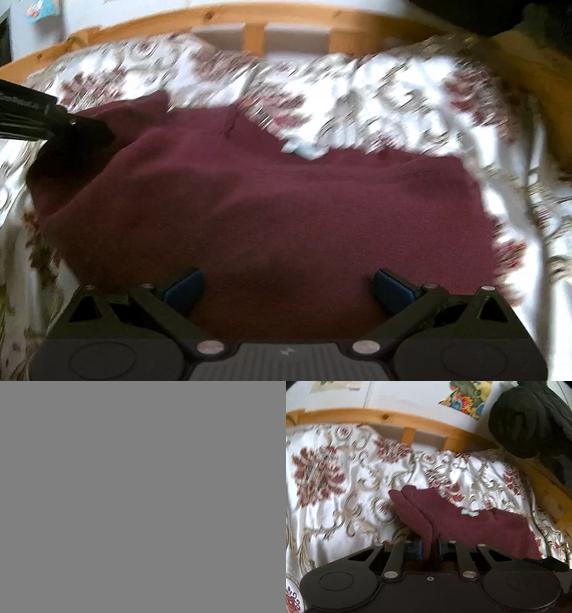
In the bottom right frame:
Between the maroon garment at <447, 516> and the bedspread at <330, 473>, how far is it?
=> approximately 12.1 in
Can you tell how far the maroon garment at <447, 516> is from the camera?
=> approximately 12.0 in
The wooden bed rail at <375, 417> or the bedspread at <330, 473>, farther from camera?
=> the wooden bed rail
